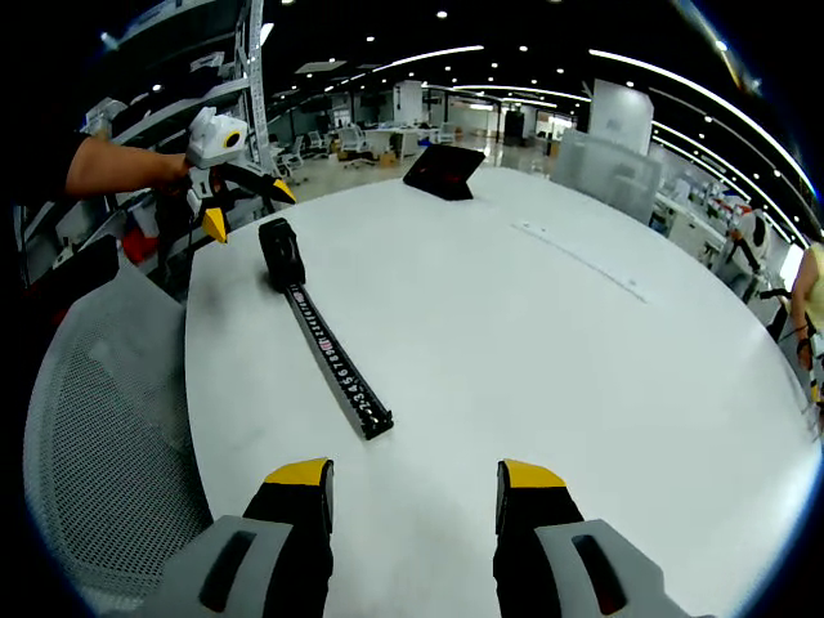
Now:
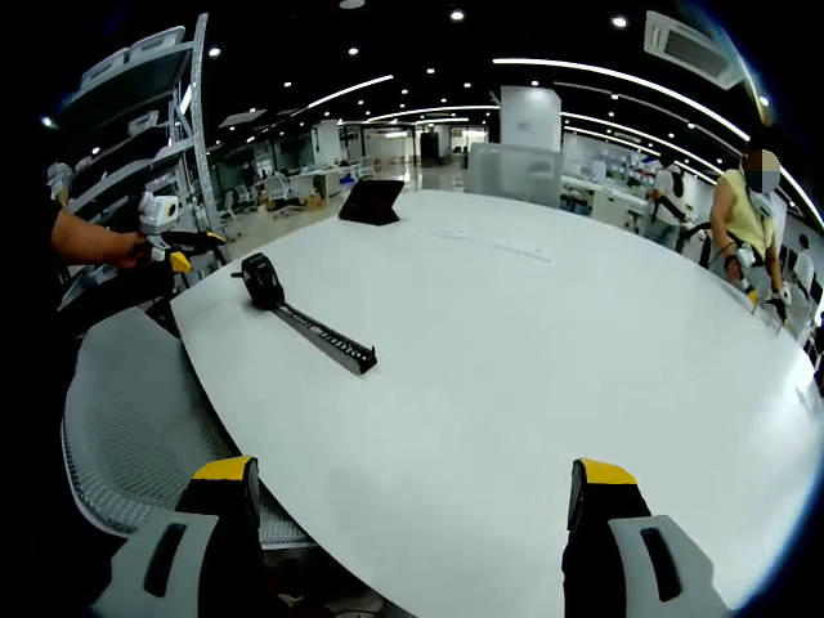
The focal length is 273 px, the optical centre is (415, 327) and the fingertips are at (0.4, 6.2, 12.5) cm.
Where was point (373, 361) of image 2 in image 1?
[387, 426]
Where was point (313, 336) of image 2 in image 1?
[319, 353]
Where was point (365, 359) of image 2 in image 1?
[376, 422]
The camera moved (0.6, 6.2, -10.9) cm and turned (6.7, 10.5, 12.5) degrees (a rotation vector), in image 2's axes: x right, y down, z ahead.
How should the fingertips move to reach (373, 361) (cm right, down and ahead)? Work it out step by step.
Match in image 1: (387, 426)
Lens distortion: small
With the camera's turn undone = (387, 426) rotated by (-6.7, -10.5, -12.5) degrees = (360, 477)
Parallax in y = 477 - 361 = 116 px
Pixels from centre = 477 - 327 = 150 px
Depth = (focal length · move down - pixels from centre · move ahead) / parallax = (273 · 6.2 - 150 · (-10.9)) / 116 = (1692.6 - (-1635)) / 116 = 3327.6 / 116 = 28.7 cm
Right of the camera ≈ -4.5 cm
Down from the camera ≈ 3.7 cm
From the fingertips = (right, down, depth) - fingertips = (-4.5, 3.7, 28.7) - (0.4, 6.2, 12.5) = (-4.9, -2.5, 16.2) cm
If I closed now, would that point be between the fingertips? no
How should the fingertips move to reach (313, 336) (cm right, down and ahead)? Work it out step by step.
Match in image 1: (319, 353)
Lens distortion: small
With the camera's turn undone = (319, 353) rotated by (-6.7, -10.5, -12.5) degrees = (268, 418)
Parallax in y = 418 - 336 = 82 px
Pixels from centre = 418 - 327 = 91 px
Depth = (focal length · move down - pixels from centre · move ahead) / parallax = (273 · 6.2 - 91 · (-10.9)) / 82 = (1692.6 - (-991.9)) / 82 = 2684.5 / 82 = 32.7 cm
Right of the camera ≈ -12.8 cm
Down from the camera ≈ 1.2 cm
From the fingertips = (right, down, depth) - fingertips = (-12.8, 1.2, 32.7) - (0.4, 6.2, 12.5) = (-13.2, -5.0, 20.2) cm
If I closed now, would that point be between the fingertips? no
